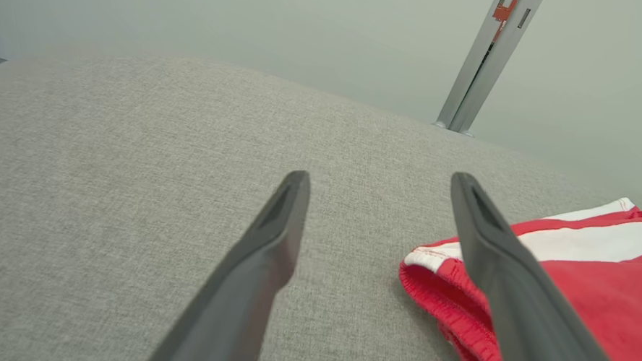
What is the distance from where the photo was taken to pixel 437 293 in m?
0.20

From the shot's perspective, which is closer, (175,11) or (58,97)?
(58,97)

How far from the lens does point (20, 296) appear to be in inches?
7.09

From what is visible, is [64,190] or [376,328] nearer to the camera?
[376,328]

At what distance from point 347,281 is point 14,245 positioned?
17.7 cm

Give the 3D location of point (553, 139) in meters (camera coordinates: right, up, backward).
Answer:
(0.503, 0.088, -0.696)

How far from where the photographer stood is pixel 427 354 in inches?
7.49

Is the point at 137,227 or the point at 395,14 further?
the point at 395,14

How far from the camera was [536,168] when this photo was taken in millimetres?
389

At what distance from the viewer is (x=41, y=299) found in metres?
0.18

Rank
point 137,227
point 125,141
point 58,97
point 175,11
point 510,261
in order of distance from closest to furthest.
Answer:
point 510,261 → point 137,227 → point 125,141 → point 58,97 → point 175,11

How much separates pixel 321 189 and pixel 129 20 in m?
0.66

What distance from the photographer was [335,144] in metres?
0.32

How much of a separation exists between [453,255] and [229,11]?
0.64 metres

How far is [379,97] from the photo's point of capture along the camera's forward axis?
2.339 feet

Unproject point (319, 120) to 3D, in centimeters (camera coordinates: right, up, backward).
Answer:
(0.0, 6.0, -35.2)

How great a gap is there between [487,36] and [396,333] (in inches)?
23.53

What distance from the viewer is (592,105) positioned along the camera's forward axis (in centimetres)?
63.5

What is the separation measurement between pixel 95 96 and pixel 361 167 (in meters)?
0.23

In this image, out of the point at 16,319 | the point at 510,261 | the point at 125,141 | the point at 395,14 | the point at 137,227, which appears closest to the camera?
the point at 510,261

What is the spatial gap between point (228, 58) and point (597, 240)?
0.68 meters

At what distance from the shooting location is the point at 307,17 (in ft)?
2.12

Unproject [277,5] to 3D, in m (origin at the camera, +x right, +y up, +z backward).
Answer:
(-0.078, 0.321, -0.642)
